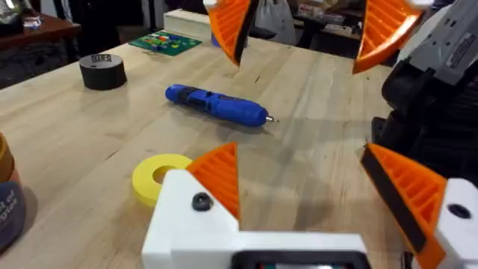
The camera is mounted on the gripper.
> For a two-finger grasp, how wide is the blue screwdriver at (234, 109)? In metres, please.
About 0.044 m.
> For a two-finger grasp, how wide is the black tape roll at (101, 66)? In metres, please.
About 0.083 m.
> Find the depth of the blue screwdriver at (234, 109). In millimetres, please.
About 488 mm.
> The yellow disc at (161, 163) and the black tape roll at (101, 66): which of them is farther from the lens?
The black tape roll.
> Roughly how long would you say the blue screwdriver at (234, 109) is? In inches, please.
About 8.8 in.
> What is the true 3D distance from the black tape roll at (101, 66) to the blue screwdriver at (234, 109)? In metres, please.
About 0.295 m.
